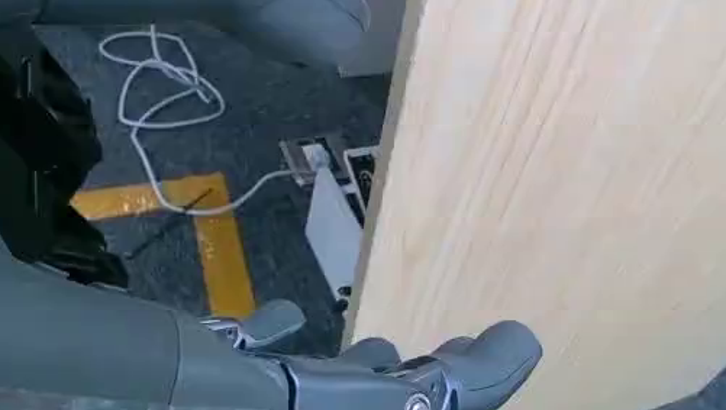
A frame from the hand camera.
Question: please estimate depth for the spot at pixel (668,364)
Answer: Somewhere near 74.4 cm.

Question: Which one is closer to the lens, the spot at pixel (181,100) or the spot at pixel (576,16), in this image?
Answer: Pretty sure it's the spot at pixel (576,16).

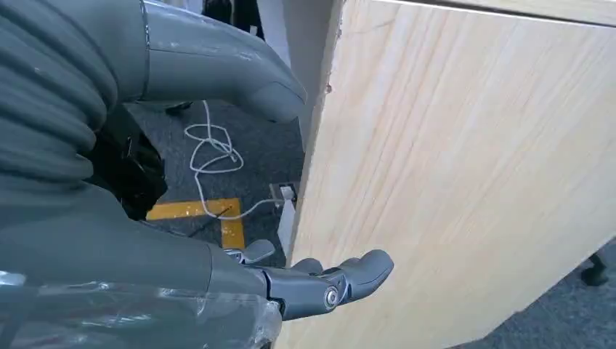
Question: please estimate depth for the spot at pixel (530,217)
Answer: Somewhere near 41.9 cm.

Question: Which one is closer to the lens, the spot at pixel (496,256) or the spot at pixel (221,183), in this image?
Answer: Pretty sure it's the spot at pixel (496,256).

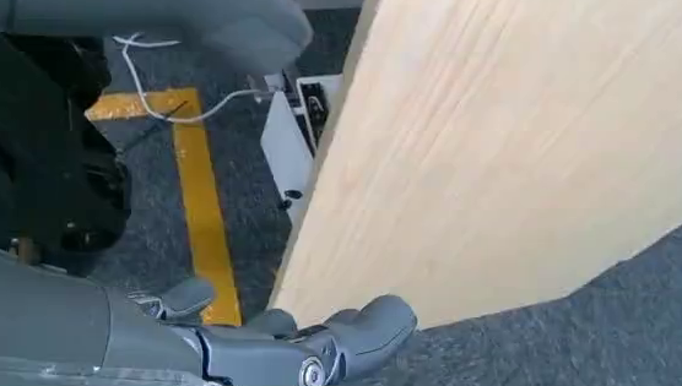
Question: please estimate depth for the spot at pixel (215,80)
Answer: Somewhere near 111.2 cm.

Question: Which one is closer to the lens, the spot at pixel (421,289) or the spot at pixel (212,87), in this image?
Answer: Pretty sure it's the spot at pixel (421,289).

